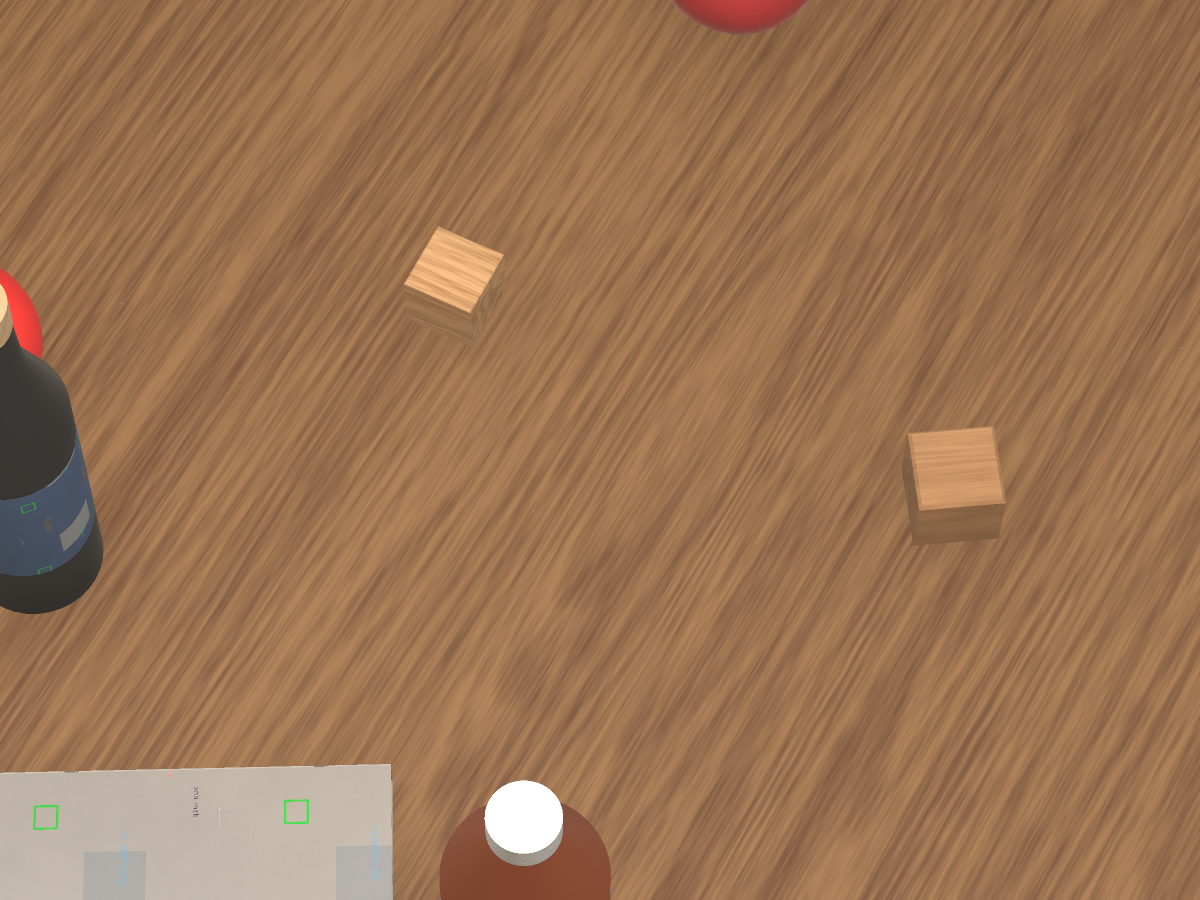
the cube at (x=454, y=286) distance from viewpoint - 1.8 meters
